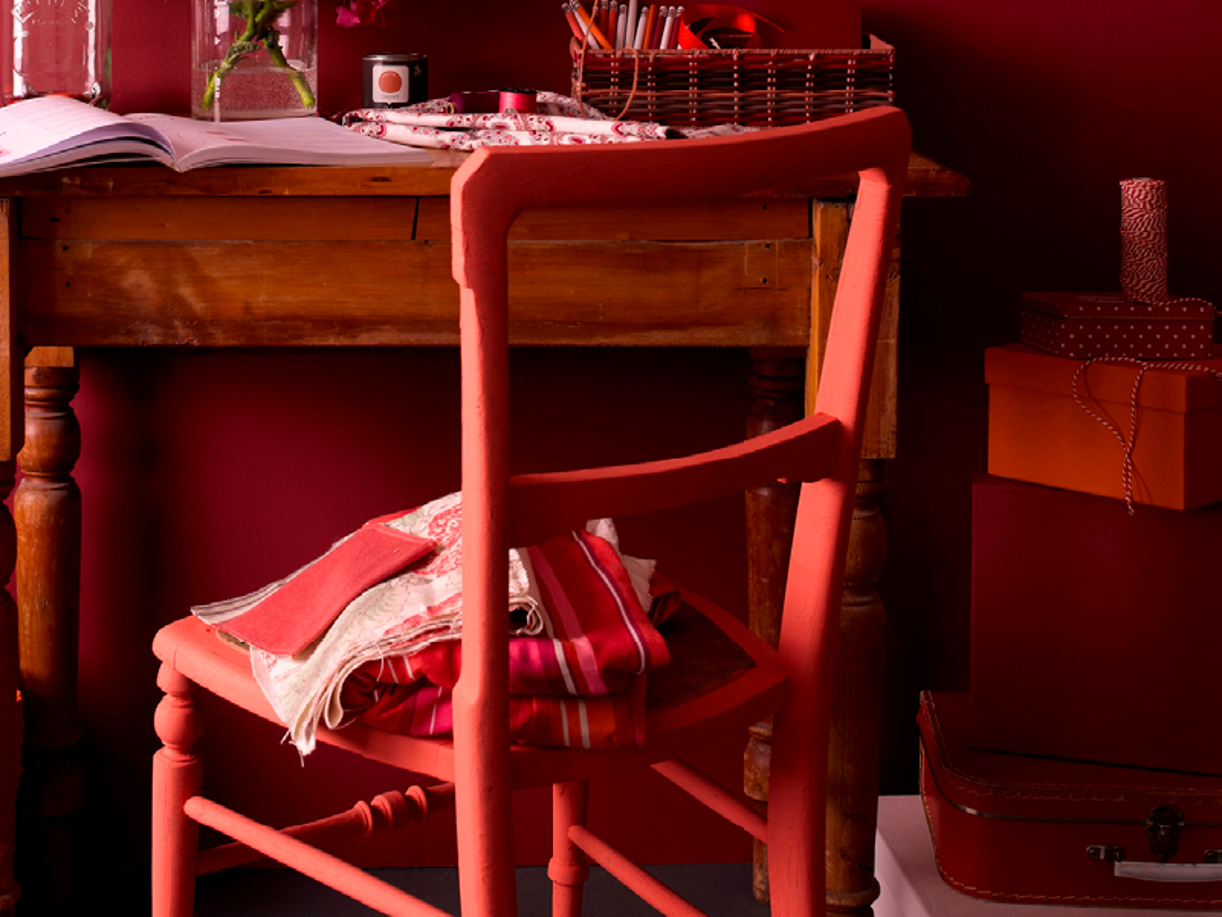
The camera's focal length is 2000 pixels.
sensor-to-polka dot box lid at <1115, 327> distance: 6.8 ft.
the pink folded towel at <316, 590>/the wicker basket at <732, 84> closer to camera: The pink folded towel.
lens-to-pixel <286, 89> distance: 7.1 ft.
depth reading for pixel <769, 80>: 6.6 ft.
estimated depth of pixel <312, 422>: 8.0 ft.
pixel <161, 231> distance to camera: 6.0 ft.
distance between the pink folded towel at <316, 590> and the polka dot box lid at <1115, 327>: 2.9 ft.
